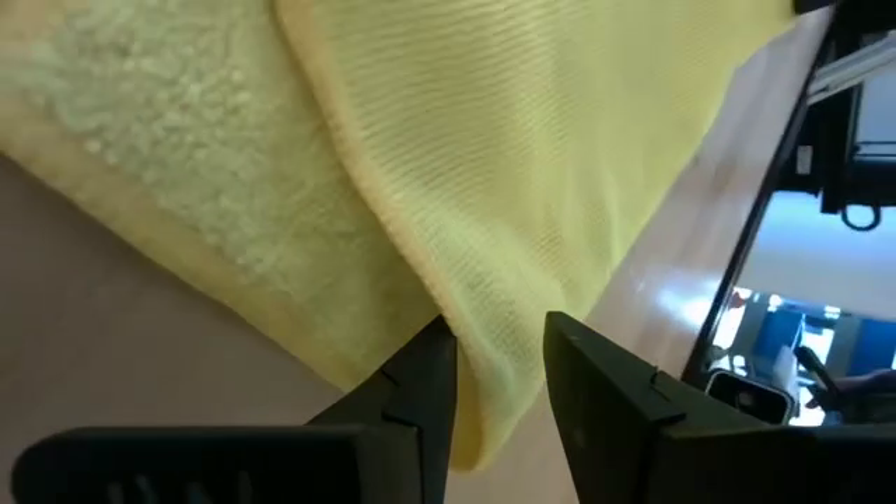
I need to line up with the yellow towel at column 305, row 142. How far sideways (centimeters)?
3.5 cm to the left, roughly.
